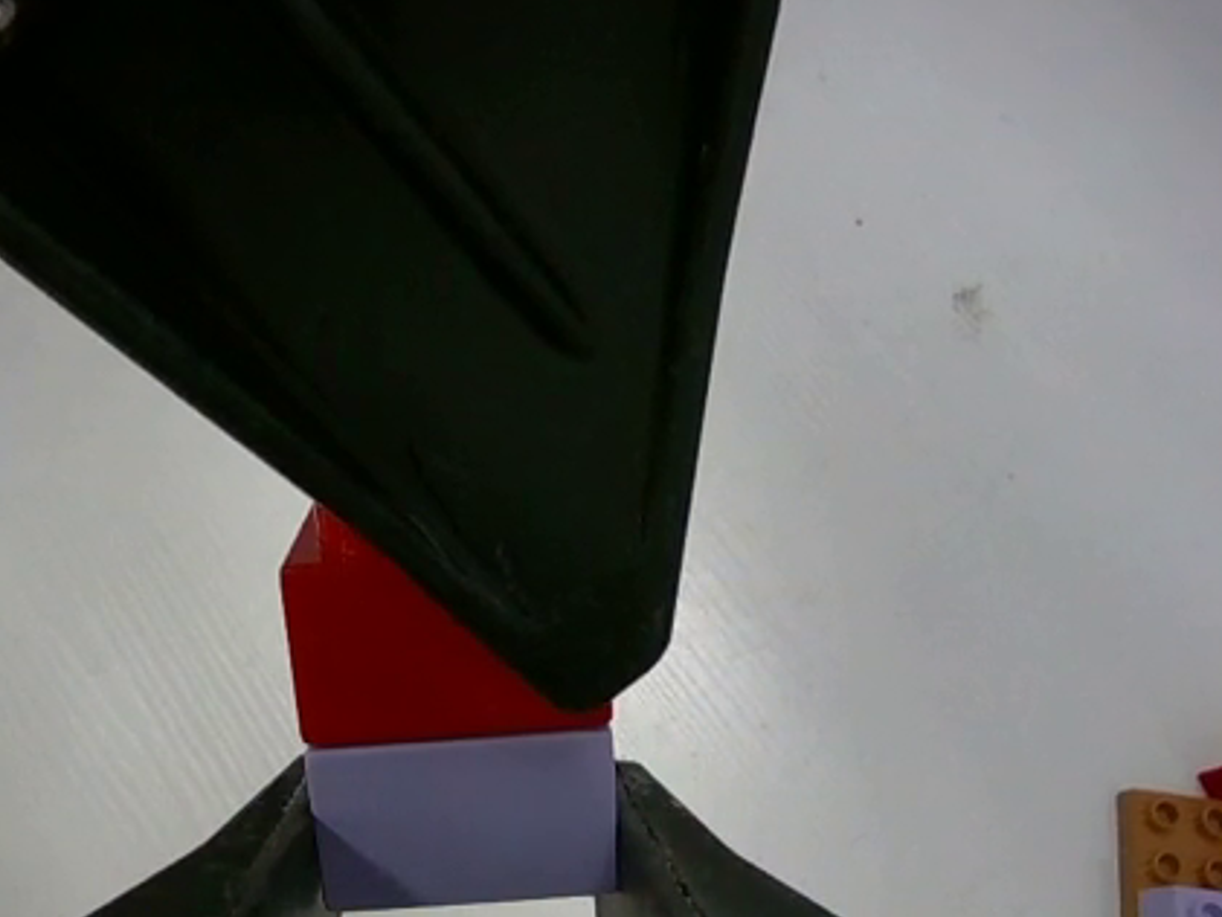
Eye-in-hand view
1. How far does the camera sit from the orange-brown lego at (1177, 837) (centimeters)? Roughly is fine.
35
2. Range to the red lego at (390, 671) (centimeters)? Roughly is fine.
11
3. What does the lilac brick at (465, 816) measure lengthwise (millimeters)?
31
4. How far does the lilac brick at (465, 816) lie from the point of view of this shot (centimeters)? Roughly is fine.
12
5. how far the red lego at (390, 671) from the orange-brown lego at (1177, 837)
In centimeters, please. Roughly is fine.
33
